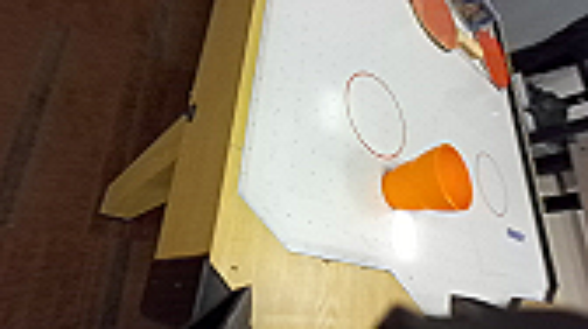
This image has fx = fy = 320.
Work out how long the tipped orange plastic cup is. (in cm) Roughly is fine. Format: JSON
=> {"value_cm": 10}
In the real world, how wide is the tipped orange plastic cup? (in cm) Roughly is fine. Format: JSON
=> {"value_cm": 6}
